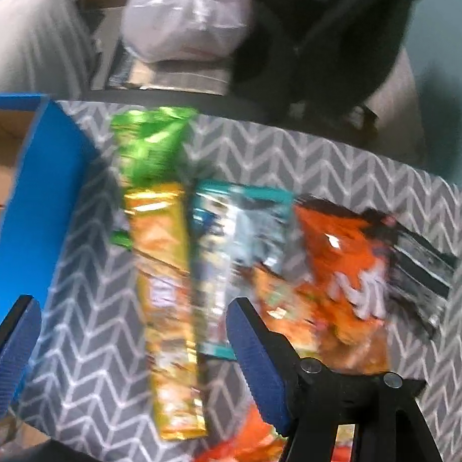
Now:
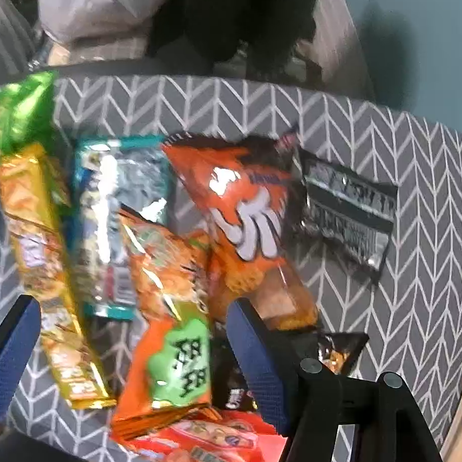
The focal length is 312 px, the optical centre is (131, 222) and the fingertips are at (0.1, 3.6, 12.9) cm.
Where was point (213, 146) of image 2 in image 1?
[337, 214]
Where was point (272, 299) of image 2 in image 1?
[365, 349]
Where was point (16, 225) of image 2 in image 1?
[147, 264]
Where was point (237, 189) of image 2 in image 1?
[358, 258]
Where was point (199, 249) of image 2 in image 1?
[312, 302]
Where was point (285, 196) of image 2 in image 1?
[388, 266]
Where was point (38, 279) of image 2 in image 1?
[162, 319]
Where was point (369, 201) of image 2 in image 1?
[436, 269]
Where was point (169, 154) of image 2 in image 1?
[301, 216]
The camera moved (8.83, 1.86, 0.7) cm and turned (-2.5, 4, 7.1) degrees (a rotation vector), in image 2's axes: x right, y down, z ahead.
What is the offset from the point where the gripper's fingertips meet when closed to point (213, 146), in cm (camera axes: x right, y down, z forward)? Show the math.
Same point in image 1: (337, 214)
Lens distortion: too large to triangulate
Estimated depth ~ 20.0 cm
Right of the camera ~ 5.5 cm
Down from the camera ~ -5.1 cm
Offset = (right, down, depth) - fingertips = (5.5, -5.1, 20.0) - (0.1, 3.6, 12.9) = (5.4, -8.7, 7.1) cm
Would closing now pinch that exact spot? no
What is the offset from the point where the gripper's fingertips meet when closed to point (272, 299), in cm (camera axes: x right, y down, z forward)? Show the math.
Same point in image 1: (365, 349)
Lens distortion: too large to triangulate
Estimated depth ~ 18.2 cm
Right of the camera ~ 9.1 cm
Down from the camera ~ 4.9 cm
Offset = (right, down, depth) - fingertips = (9.1, 4.9, 18.2) - (0.1, 3.6, 12.9) = (9.0, 1.3, 5.3) cm
Would closing now pinch that exact spot? no
